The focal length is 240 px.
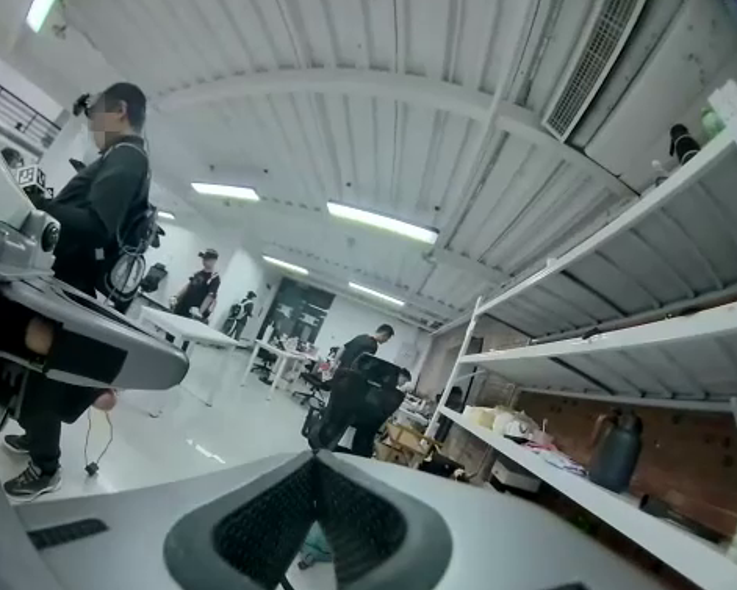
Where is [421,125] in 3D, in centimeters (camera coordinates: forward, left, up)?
(176.4, -46.1, 134.0)

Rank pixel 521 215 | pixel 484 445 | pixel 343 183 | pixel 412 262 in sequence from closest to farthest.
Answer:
pixel 484 445, pixel 521 215, pixel 343 183, pixel 412 262

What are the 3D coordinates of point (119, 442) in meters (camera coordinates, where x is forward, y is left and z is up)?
(0.728, 1.440, -0.825)

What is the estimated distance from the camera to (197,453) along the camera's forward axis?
1117mm

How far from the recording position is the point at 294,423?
256.6 cm

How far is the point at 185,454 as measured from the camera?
3.364ft

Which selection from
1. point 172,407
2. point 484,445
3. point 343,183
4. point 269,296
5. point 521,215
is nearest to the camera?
point 172,407

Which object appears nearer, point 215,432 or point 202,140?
point 215,432

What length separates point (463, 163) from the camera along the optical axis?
6.413 feet

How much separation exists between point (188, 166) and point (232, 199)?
3.112ft

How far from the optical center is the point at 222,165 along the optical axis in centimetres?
286.0

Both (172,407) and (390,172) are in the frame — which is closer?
(172,407)

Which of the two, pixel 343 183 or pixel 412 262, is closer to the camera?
pixel 343 183

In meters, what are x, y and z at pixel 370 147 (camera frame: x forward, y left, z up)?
(2.133, -0.057, 1.383)

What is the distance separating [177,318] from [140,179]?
1.57 meters

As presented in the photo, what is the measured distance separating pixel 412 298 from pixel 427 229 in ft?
9.13

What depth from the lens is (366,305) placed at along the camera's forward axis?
499.2cm

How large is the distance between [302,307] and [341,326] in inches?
35.90

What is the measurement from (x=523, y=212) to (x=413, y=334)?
3.36 metres

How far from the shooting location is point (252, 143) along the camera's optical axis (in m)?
2.37

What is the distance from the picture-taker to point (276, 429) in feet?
6.99

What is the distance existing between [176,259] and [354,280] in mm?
4191

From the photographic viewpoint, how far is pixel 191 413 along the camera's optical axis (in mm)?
1544
